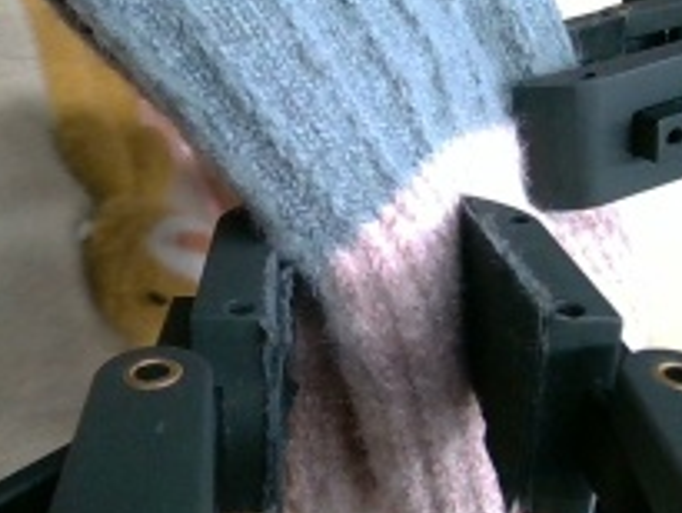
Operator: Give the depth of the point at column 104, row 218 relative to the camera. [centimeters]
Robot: 18.8 cm
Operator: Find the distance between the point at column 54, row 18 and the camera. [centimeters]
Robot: 21.4 cm
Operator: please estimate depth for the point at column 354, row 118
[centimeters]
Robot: 9.3 cm
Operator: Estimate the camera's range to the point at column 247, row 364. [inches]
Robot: 3.0 in
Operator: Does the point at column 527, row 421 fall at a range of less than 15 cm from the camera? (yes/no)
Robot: yes
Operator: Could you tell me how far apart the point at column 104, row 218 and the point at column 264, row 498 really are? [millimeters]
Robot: 125 mm
